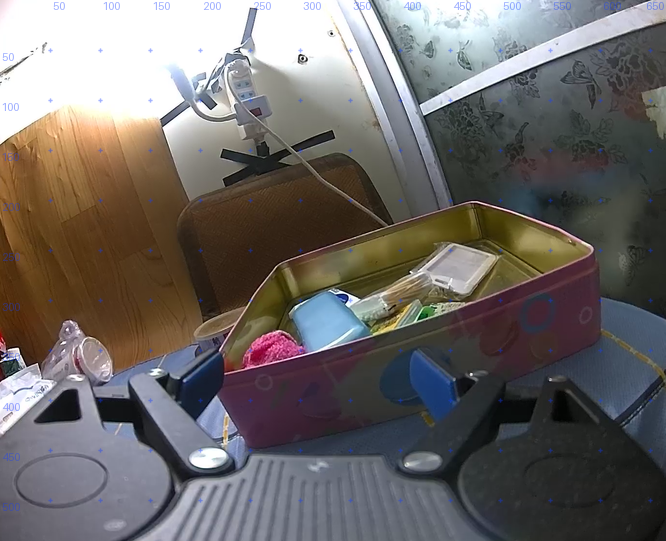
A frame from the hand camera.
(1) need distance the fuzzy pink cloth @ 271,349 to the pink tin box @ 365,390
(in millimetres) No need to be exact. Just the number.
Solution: 92
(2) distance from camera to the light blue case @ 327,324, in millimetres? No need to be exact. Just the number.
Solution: 290
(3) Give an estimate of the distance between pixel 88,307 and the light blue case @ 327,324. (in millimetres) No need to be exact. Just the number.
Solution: 572
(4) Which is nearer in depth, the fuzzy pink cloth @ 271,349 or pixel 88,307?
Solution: fuzzy pink cloth @ 271,349
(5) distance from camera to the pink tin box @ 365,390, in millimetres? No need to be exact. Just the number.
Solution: 229
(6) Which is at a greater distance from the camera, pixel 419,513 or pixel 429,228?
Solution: pixel 429,228
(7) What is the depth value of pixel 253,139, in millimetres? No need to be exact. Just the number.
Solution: 631
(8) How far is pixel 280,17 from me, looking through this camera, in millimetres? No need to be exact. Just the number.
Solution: 626
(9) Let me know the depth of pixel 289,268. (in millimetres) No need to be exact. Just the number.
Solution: 522
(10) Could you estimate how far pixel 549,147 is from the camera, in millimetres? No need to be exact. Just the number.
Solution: 394
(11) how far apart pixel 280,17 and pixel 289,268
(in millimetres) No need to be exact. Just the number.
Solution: 545
